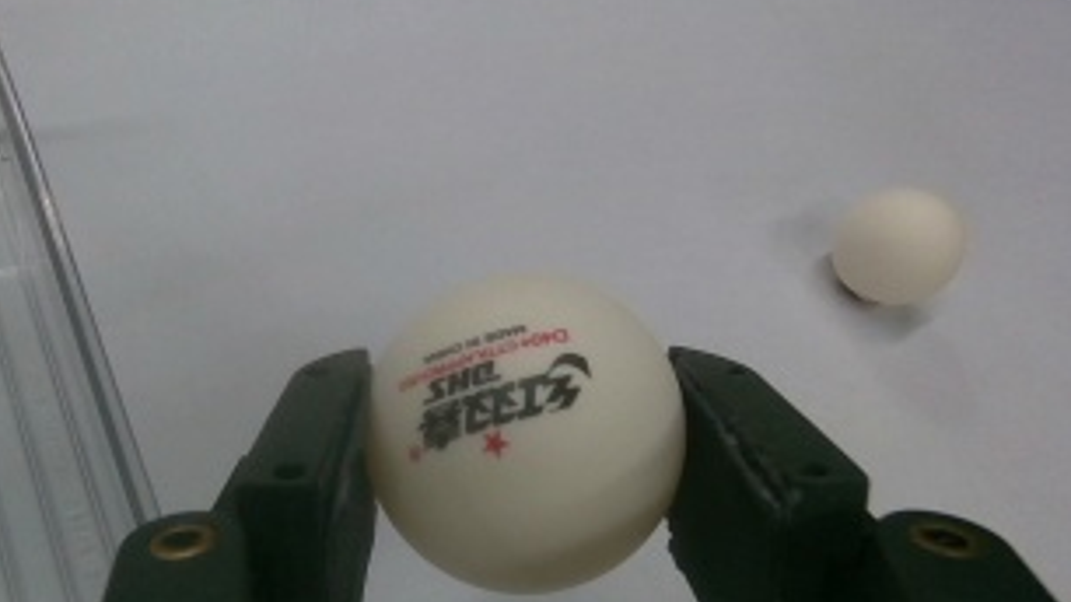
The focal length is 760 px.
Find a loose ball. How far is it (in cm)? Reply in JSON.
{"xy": [901, 246], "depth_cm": 24.5}
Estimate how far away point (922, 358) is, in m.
0.26
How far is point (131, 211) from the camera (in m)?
0.23
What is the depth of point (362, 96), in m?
0.28
